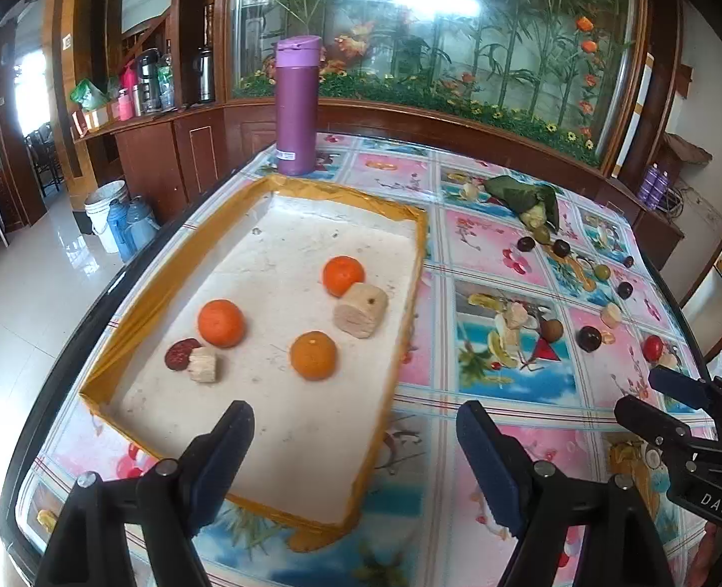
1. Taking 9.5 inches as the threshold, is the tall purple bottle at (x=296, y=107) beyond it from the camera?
Yep
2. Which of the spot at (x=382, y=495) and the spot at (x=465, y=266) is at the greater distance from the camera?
The spot at (x=465, y=266)
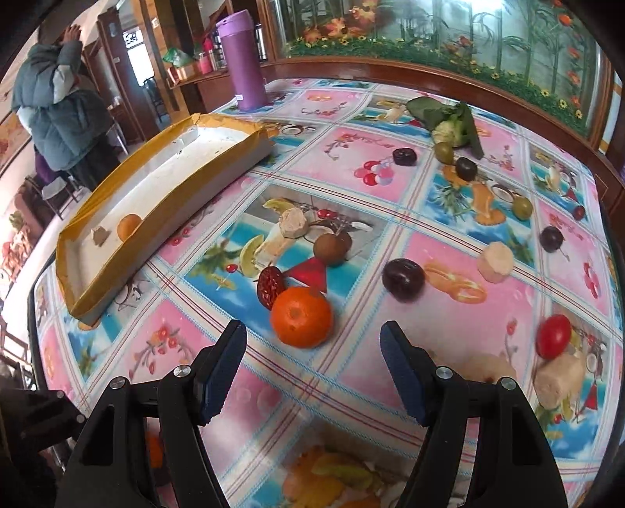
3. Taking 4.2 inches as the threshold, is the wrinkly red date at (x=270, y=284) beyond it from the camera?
Yep
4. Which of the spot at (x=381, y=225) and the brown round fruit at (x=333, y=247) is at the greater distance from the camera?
The spot at (x=381, y=225)
